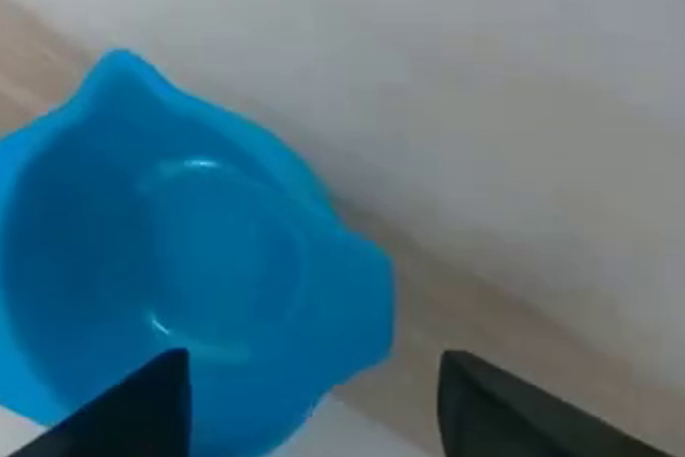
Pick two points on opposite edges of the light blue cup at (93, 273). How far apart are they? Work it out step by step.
Real size ≈ 5.8 cm
Endpoints: (30, 418), (174, 87)
Size in the image = √((174 − 30)² + (418 − 87)²) = 361 px
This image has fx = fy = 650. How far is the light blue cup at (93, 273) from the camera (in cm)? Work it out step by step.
Depth = focal length × real size ÷ size in the image = 650 × 5.8 ÷ 361 = 10.4 cm
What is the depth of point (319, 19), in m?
0.112
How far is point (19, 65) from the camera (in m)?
0.125
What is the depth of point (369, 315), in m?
0.096
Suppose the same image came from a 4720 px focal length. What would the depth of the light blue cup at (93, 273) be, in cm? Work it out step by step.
Depth = focal length × real size ÷ size in the image = 4720 × 5.8 ÷ 361 = 75.8 cm
